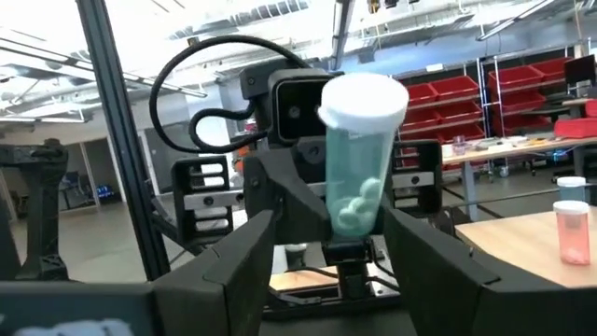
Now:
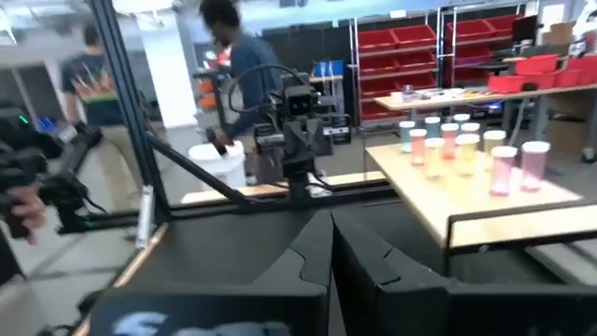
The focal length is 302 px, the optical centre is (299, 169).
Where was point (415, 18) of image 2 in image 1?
[452, 70]
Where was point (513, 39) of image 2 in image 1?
[566, 82]
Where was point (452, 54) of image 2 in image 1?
[499, 102]
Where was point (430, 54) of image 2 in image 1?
[474, 104]
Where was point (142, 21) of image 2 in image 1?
[187, 93]
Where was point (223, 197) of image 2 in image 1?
hidden
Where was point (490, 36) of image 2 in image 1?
[539, 81]
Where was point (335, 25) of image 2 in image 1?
hidden
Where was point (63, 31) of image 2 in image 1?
hidden
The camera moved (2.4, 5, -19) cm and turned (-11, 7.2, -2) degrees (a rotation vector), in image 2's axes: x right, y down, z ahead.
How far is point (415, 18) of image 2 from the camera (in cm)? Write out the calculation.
Match in image 1: (452, 70)
Lens distortion: small
With the camera's turn undone = (452, 70) rotated by (11, -7.2, 2) degrees = (422, 14)
Disparity in x = 422 - 415 = 7 px, too small to triangulate
Depth by eye ≈ 426.9 cm
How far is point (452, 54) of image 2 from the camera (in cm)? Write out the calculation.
Match in image 1: (499, 102)
Lens distortion: small
With the camera's turn undone = (499, 102) rotated by (11, -7.2, 2) degrees = (461, 52)
Disparity in x = 461 - 452 = 9 px, too small to triangulate
Depth by eye ≈ 418.9 cm
